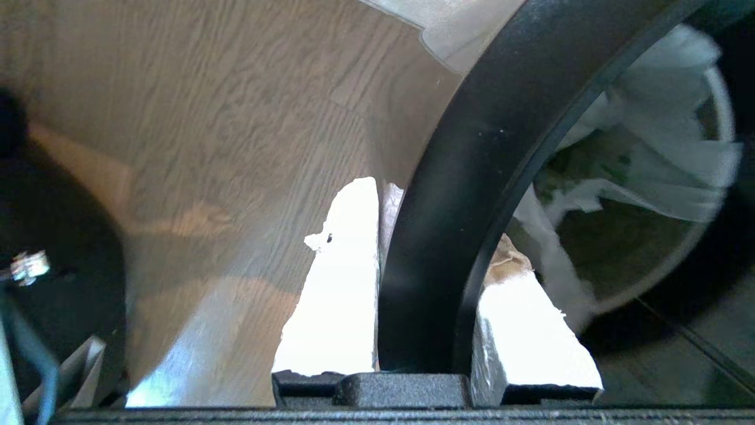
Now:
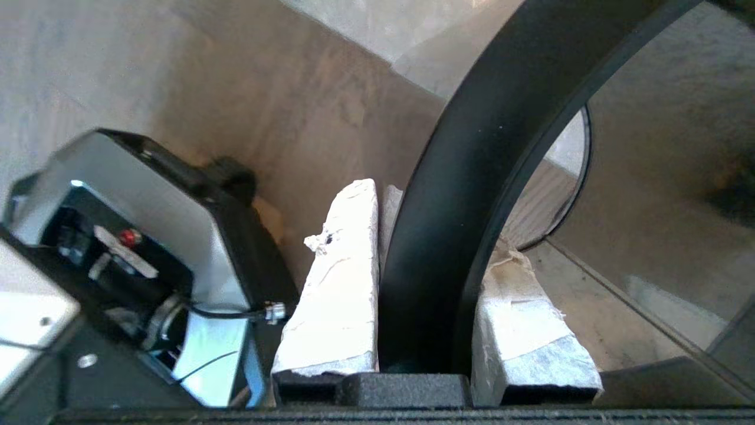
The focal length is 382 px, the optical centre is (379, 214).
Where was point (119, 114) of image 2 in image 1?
out of view
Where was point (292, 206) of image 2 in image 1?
[81, 115]
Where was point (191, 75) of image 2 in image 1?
out of view
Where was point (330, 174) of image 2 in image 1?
[113, 60]
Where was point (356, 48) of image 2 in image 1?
out of view
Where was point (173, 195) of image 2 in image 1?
out of view
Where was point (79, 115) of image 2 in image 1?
out of view
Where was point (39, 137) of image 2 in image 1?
out of view
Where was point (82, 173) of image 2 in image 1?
out of view
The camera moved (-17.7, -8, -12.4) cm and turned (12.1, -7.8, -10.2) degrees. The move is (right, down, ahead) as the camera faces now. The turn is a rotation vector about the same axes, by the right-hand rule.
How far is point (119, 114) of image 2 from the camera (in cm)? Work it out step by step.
Same point in image 1: out of view, so can't triangulate
Depth ≈ 90.3 cm
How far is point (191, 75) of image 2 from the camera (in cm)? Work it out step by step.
Same point in image 1: out of view, so can't triangulate
Depth ≈ 83.5 cm
